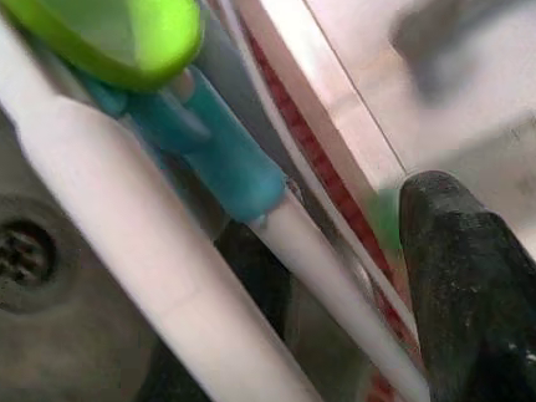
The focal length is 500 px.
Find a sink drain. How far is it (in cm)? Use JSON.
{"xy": [21, 244], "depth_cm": 35.7}
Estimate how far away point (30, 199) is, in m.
0.38
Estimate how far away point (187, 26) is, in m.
0.08
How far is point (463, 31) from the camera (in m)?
0.44
